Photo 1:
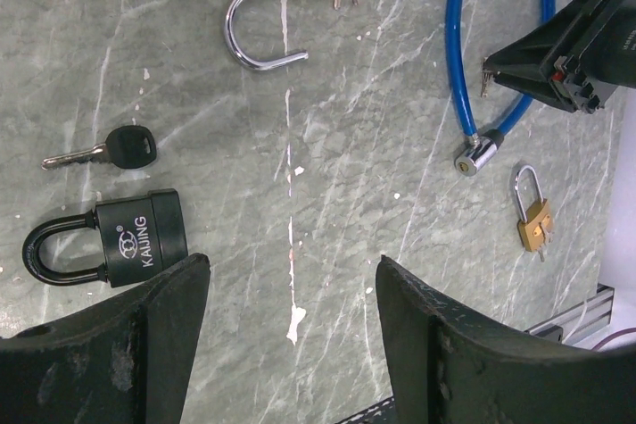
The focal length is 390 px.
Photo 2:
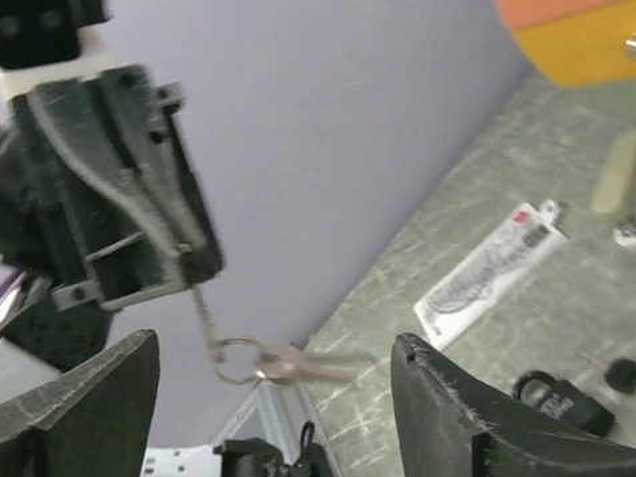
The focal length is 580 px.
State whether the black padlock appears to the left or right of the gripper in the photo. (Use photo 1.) Left.
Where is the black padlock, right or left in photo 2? Right.
